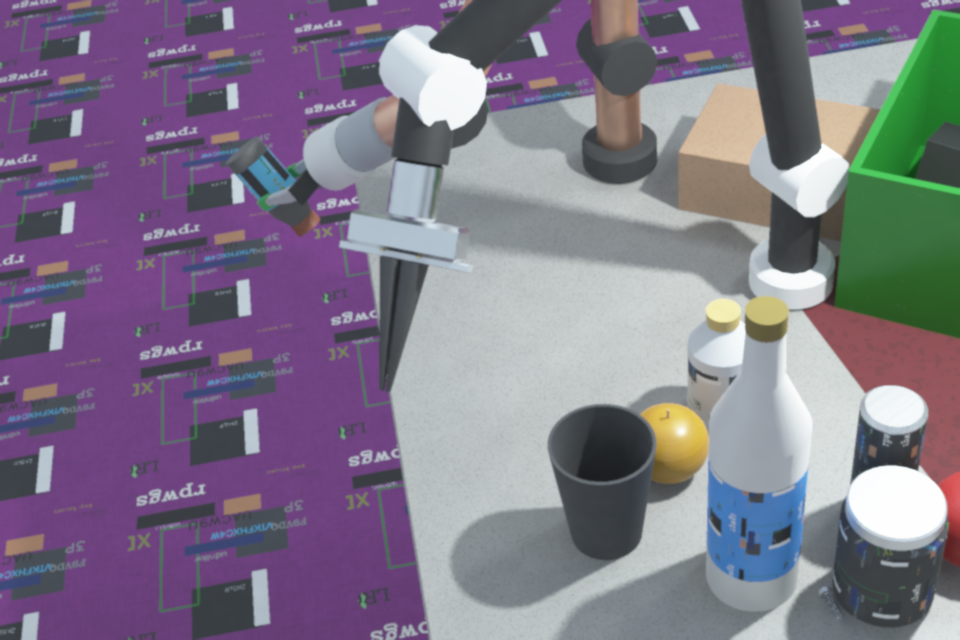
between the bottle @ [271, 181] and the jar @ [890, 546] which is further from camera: bottle
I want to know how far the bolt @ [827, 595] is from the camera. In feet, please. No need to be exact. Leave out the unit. 4
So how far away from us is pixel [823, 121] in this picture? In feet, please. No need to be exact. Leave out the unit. 5
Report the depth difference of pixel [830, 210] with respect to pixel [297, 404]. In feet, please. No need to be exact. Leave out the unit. -3
